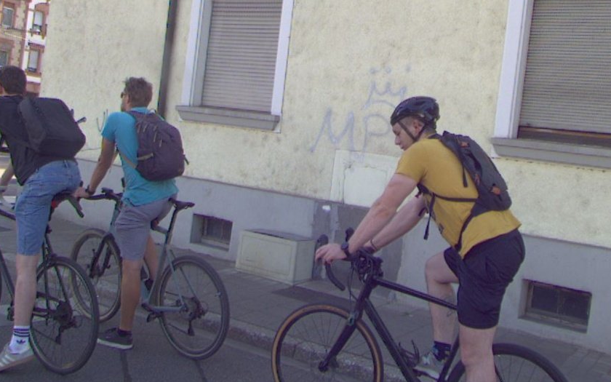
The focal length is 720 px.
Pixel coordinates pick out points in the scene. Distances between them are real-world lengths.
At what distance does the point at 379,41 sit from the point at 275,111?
57.3 inches

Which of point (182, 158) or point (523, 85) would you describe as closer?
point (182, 158)

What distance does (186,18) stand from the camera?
8911 mm

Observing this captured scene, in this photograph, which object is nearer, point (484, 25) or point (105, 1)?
point (484, 25)

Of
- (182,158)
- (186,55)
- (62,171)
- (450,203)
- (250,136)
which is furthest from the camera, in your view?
(186,55)

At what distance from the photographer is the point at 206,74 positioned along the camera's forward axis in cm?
893

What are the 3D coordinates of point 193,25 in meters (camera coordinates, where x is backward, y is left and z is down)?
(-8.85, 1.38, -1.97)

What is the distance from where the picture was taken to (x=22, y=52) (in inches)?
2611

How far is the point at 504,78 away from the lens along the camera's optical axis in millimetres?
6736

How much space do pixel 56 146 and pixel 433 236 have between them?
2298 mm

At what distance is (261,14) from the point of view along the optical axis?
8505mm

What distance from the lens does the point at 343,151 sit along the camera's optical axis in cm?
769

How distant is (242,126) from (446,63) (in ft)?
8.26

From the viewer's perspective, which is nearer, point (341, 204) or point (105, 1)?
point (341, 204)

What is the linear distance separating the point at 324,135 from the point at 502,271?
177 inches

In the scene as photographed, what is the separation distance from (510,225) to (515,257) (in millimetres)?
158

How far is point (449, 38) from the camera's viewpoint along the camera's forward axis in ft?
23.1

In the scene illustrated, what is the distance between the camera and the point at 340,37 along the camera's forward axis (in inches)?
303

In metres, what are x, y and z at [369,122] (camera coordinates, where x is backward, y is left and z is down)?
(-7.52, -0.67, -0.69)

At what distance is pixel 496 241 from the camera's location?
3520mm

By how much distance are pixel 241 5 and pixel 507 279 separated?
6.04 meters

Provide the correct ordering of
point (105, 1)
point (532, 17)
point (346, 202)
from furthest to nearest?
1. point (105, 1)
2. point (346, 202)
3. point (532, 17)

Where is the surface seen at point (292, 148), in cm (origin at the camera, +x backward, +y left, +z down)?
(-804, 15, -47)
